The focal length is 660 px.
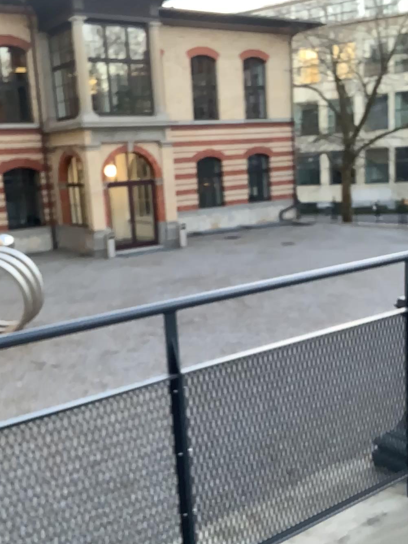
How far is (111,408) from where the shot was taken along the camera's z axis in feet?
5.84

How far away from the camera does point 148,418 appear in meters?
1.86

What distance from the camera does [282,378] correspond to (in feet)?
7.07

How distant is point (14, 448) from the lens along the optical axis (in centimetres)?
163

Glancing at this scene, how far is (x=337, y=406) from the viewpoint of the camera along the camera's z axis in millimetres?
2327

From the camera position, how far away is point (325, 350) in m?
2.26

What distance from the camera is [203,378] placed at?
77.1 inches

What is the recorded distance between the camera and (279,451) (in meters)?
2.18

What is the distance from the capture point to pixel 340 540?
237 centimetres
